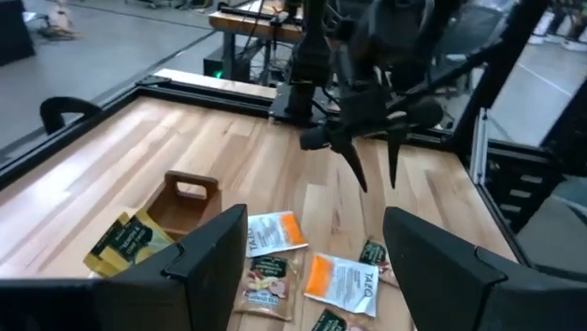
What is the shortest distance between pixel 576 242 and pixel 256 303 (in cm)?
222.3

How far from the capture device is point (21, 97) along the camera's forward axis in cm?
224.9

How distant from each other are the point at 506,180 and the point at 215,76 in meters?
1.84

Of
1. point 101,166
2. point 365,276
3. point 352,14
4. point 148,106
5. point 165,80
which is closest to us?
point 365,276

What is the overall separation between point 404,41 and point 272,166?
0.955 feet

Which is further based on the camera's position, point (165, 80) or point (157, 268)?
point (165, 80)

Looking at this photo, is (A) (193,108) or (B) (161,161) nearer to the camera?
(B) (161,161)

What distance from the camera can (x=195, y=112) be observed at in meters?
0.66

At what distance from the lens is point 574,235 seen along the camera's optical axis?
5.871ft

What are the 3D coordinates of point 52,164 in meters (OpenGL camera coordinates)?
(-0.371, 0.002, -0.463)

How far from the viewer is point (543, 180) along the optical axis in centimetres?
66.2

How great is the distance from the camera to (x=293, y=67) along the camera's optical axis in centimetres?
60.9

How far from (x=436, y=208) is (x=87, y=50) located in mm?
3837

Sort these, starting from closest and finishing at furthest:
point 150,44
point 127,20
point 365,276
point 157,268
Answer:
1. point 157,268
2. point 365,276
3. point 150,44
4. point 127,20

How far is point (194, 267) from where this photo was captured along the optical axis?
6.1 centimetres

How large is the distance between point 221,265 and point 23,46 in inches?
151.82

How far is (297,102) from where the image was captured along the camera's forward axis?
66.2cm

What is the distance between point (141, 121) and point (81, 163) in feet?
0.52

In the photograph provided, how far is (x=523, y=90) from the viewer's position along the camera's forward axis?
2997 mm

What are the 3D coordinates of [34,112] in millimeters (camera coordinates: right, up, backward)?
(-1815, 369, -2105)

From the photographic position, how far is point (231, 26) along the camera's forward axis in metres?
1.53

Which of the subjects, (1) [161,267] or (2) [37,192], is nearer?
(1) [161,267]

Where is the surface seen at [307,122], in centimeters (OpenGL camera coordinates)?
(3.1, 9.4, -65.9)
